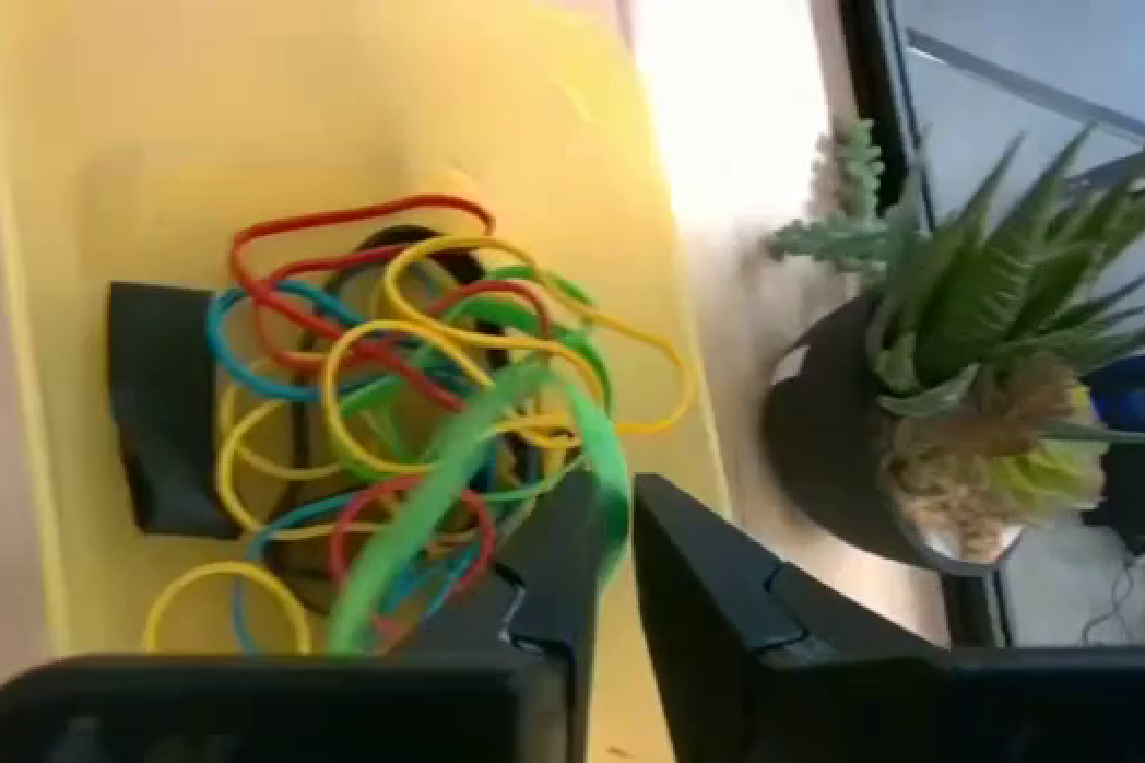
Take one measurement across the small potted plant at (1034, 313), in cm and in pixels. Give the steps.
Actual size ≈ 12.1 cm
Edge pixels: (884, 554), (1116, 183)
Apparent size = √((1116 - 884)² + (554 - 183)²) = 438 px
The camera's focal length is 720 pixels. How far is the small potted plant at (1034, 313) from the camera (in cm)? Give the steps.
Distance from the camera = focal length × actual size / apparent size = 720 × 12.1 / 438 = 19.9 cm
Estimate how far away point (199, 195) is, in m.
0.171
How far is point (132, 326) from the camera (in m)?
0.146
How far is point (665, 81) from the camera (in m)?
0.268
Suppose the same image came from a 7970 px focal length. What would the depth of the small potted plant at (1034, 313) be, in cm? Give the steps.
Distance from the camera = focal length × actual size / apparent size = 7970 × 12.1 / 438 = 220.2 cm
